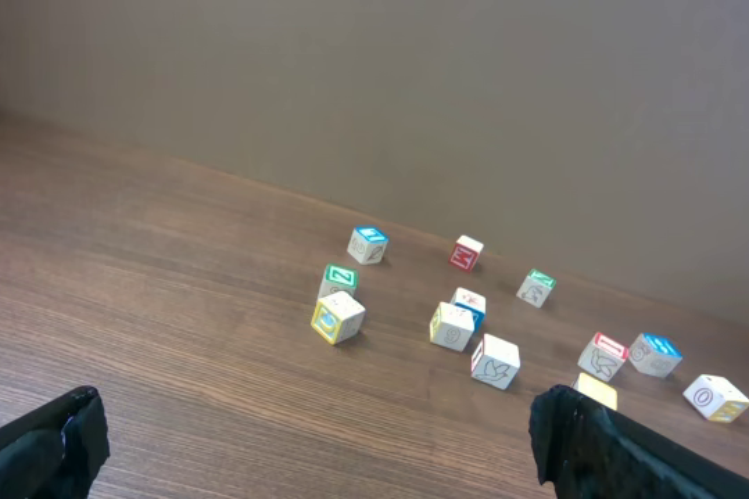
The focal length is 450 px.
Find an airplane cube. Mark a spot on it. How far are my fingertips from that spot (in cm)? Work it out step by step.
Where the fingertips would meet: pixel (322, 409), depth ≈ 9.5 cm
Airplane cube: pixel (716, 397), depth ≈ 41.6 cm
Ahead = object depth - fingertip depth = 41.6 - 9.5 = 32.1 cm
Right of the fingertips ≈ 36.5 cm
Down from the fingertips ≈ 10.3 cm
Straight-line distance = √(ahead² + right² + down²) = √(32.1² + 36.5² + 10.3²) = 49.7 cm
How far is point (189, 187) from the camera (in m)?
0.561
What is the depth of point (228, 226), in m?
0.500
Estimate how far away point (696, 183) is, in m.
0.555
